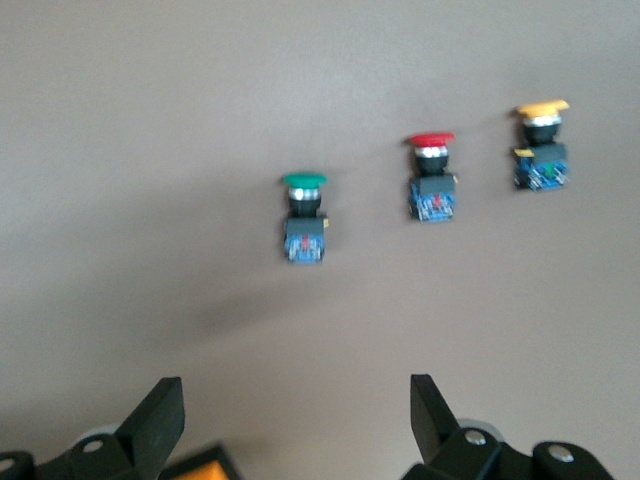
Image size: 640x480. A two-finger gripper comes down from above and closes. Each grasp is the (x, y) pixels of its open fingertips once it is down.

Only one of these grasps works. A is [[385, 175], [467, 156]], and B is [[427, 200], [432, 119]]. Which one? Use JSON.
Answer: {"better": "A", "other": "finger_hits_object"}

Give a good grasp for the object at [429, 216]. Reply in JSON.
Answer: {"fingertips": [[399, 178], [458, 174]]}

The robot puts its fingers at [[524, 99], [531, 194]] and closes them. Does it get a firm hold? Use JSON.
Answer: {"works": true}

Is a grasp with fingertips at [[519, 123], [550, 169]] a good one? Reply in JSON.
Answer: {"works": false, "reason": "too_narrow"}

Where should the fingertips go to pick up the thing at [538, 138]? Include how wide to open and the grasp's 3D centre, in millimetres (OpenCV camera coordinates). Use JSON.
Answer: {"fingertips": [[507, 151], [562, 142]], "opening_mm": 56, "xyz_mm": [200, -89, 361]}

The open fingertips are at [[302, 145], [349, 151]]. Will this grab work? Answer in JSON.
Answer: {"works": false, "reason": "misses"}

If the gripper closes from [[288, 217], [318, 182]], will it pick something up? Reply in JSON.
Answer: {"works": false, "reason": "too_narrow"}

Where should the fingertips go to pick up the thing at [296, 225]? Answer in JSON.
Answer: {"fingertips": [[272, 216], [337, 215]]}

